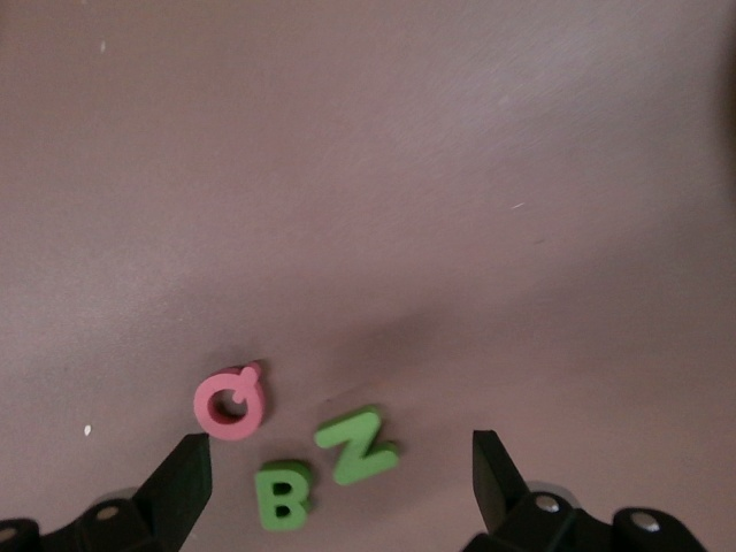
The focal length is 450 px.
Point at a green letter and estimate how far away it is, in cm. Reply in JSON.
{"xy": [282, 482], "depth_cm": 21.6}
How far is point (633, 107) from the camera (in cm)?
19.1
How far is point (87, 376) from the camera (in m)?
0.214
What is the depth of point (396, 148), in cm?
19.5
